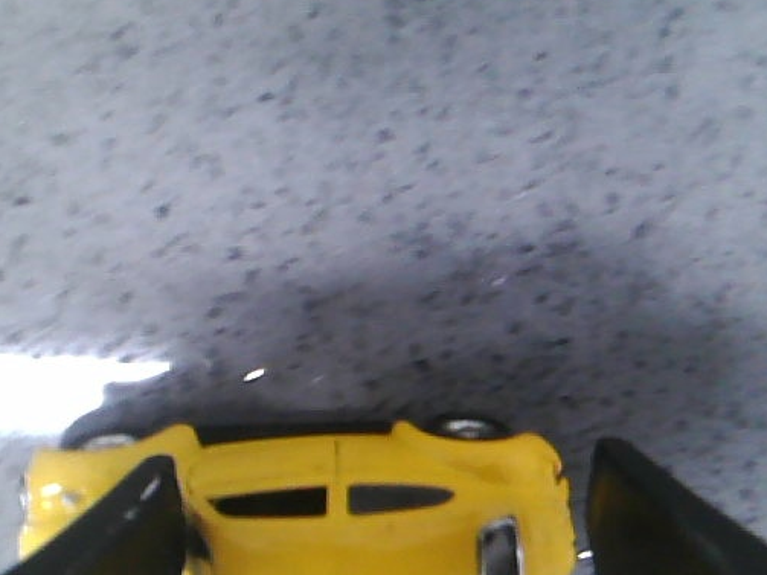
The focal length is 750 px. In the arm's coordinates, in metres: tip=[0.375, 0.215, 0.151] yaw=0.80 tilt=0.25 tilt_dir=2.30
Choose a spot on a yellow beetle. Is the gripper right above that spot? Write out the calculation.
Yellow beetle: at (403, 554)
Going straight down, the gripper lands at: (398, 507)
Error right in the image ≈ 0.001 m
Error up in the image ≈ -0.006 m
Image right, in the arm's axes = (cos(yaw), sin(yaw)) = (cos(0.80), sin(0.80)) = (0.697, 0.717)
Image up, in the arm's axes = (-sin(yaw), cos(yaw)) = (-0.717, 0.697)
Move = error right × image right + error up × image up = 0.001 × (0.697, 0.717) + (-0.006) × (-0.717, 0.697) = (0.005, -0.003) m
New position = tip + move = (0.375, 0.215) + (0.005, -0.003) = (0.380, 0.212) m
Distance to move = √(0.005² + (-0.003)²) = 0.006 m
Lined up (within 0.02 m)? 0.006 < 0.02, so yes
